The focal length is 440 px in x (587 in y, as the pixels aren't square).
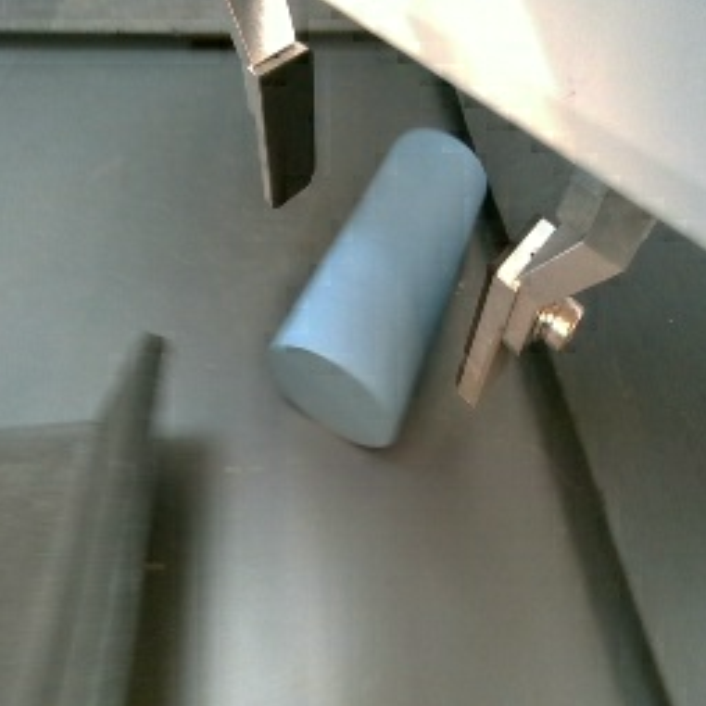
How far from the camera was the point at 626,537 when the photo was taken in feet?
0.383

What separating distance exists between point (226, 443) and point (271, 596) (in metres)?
0.040

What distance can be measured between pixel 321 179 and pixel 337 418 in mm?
105

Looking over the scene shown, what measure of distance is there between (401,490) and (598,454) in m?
0.058

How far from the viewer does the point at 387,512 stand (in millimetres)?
130

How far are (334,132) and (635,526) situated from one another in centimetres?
18.5

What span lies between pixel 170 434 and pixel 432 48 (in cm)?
11.3

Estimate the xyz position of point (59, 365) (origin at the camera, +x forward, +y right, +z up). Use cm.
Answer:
(15.0, -10.3, -0.3)

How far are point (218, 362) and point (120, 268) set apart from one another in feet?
0.189

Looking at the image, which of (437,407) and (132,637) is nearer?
(132,637)

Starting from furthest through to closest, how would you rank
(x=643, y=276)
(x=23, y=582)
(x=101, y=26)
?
(x=101, y=26) → (x=643, y=276) → (x=23, y=582)

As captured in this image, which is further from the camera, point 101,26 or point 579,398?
point 101,26

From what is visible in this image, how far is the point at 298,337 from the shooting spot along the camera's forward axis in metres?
0.126

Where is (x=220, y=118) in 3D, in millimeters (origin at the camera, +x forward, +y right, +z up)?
(230, -70, 94)

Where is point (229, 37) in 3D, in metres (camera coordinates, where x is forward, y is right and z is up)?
(0.263, -0.076, 0.144)

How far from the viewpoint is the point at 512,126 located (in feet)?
0.640

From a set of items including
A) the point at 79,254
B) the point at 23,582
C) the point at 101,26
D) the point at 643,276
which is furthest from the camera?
the point at 101,26

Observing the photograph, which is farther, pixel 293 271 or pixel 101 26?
pixel 101 26

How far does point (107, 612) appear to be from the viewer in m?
0.080

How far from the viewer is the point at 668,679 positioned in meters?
0.103

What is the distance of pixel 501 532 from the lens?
0.423ft

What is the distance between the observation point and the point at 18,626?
0.342 feet

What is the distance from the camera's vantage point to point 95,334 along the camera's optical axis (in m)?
0.157
